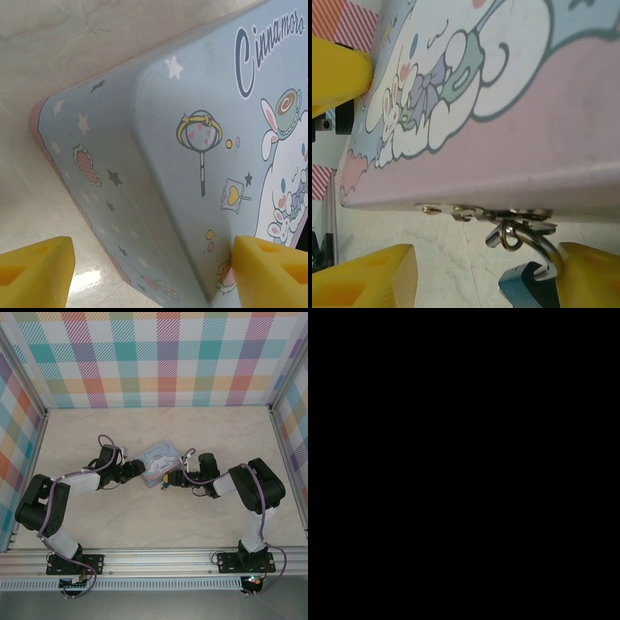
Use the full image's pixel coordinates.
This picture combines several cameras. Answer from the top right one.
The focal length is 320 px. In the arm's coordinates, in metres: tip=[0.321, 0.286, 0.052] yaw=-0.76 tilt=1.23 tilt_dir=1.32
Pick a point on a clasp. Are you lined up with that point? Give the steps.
Clasp: pixel (467, 211)
Spot straight below the gripper: (505, 261)
Offset right in the image ≈ 0.023 m (measured in the arm's xy plane; from this camera angle, the point appears left of the landing spot)
Offset up in the image ≈ 0.005 m
Image right, in the arm's axes = (cos(yaw), sin(yaw)) = (cos(-0.76), sin(-0.76)) = (0.725, -0.689)
Image up, in the arm's axes = (-sin(yaw), cos(yaw)) = (0.689, 0.725)
Move = offset right · image right + offset up · image up = 0.023 · (0.725, -0.689) + 0.005 · (0.689, 0.725) = (0.020, -0.012) m
Goal = tip + move = (0.321, 0.286) + (0.020, -0.012) = (0.341, 0.274) m
Length of the move = √(0.020² + (-0.012)²) = 0.023 m
Lined up (within 0.02 m)? 0.023 ≥ 0.02, so no
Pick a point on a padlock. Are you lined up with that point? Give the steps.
Padlock: pixel (525, 294)
Spot straight below the gripper: (505, 261)
Offset right in the image ≈ 0.006 m
Offset up in the image ≈ -0.009 m
Image right, in the arm's axes = (cos(yaw), sin(yaw)) = (cos(-0.76), sin(-0.76)) = (0.725, -0.689)
Image up, in the arm's axes = (-sin(yaw), cos(yaw)) = (0.689, 0.725)
Move = offset right · image right + offset up · image up = 0.006 · (0.725, -0.689) + (-0.009) · (0.689, 0.725) = (-0.002, -0.011) m
Goal = tip + move = (0.321, 0.286) + (-0.002, -0.011) = (0.319, 0.275) m
Length of the move = √((-0.002)² + (-0.011)²) = 0.011 m
Lined up (within 0.02 m)? 0.011 < 0.02, so yes
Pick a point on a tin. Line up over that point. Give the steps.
Tin: pixel (613, 66)
Spot straight below the gripper: (505, 261)
Offset right in the image ≈ 0.067 m
Offset up in the image ≈ 0.006 m
Image right, in the arm's axes = (cos(yaw), sin(yaw)) = (cos(-0.76), sin(-0.76)) = (0.725, -0.689)
Image up, in the arm's axes = (-sin(yaw), cos(yaw)) = (0.689, 0.725)
Move = offset right · image right + offset up · image up = 0.067 · (0.725, -0.689) + 0.006 · (0.689, 0.725) = (0.053, -0.042) m
Goal = tip + move = (0.321, 0.286) + (0.053, -0.042) = (0.374, 0.244) m
Length of the move = √(0.053² + (-0.042)²) = 0.068 m
Lined up before the move (within 0.02 m)? 0.068 ≥ 0.02, so no
